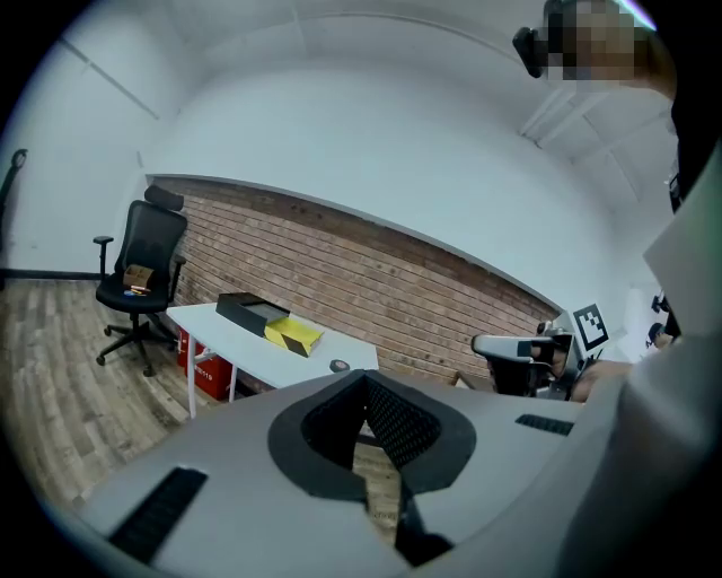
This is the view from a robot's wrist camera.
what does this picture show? a wide-angle gripper camera view of an office-like room with a chair, a white table and a partly visible person.
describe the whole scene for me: it's a fisheye view of a room with a wood-look floor and a wall that's brick low down and white above. a black office chair stands on the left near a white table with an open black and yellow box on it. the gripper fills the bottom of the view, and part of a person with a blurred face shows at the upper right.
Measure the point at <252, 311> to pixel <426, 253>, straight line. They're about 94.9cm apart.
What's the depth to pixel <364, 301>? Roughly 98.7cm.
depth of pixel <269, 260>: About 99.7cm.
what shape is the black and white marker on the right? it's square.
